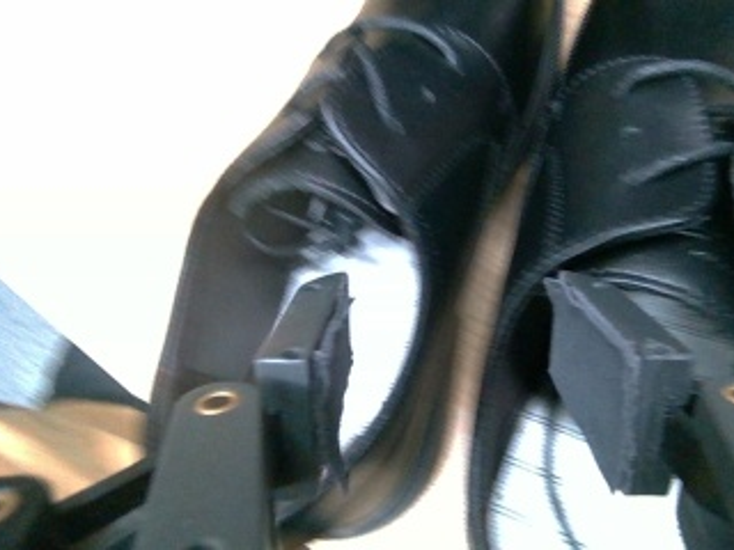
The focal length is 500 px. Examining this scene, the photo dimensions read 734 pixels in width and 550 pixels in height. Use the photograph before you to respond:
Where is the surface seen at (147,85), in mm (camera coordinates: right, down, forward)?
(-128, -111, 304)

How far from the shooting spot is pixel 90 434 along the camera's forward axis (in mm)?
283

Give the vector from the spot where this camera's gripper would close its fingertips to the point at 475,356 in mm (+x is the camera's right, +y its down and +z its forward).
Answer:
(26, 27, 93)

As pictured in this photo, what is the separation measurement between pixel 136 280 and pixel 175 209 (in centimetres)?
4.2

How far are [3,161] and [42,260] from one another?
0.270 ft

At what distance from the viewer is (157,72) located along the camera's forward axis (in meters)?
0.30

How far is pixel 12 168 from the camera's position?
0.33 meters

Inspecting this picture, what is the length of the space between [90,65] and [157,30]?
5.0 centimetres

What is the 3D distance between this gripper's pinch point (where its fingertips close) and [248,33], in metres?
0.24

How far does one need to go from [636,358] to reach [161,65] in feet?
1.04

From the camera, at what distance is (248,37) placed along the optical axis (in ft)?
0.94

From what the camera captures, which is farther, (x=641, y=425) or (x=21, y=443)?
(x=21, y=443)

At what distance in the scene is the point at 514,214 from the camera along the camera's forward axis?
0.685ft

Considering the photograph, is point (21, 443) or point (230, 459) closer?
point (230, 459)

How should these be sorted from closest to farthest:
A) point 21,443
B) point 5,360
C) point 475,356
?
point 475,356
point 21,443
point 5,360

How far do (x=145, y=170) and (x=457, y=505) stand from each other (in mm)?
237

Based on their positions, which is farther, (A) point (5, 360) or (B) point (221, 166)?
(A) point (5, 360)

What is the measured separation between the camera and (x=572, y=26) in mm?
211

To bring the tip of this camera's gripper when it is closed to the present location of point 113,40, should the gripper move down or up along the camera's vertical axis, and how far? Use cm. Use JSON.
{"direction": "up", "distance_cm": 15.3}

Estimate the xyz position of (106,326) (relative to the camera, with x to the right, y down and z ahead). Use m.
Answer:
(-0.135, 0.027, 0.272)

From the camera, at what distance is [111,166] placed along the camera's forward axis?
0.30 metres

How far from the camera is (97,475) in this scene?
25.8 centimetres

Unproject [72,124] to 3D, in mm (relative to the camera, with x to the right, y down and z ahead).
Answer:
(-178, -91, 318)

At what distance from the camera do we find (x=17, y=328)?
115.5 centimetres

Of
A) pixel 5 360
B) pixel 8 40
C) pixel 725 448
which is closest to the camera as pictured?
pixel 725 448

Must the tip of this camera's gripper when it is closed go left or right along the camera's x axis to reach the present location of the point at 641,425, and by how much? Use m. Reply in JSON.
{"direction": "right", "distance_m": 0.020}

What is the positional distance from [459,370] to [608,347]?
0.13 metres
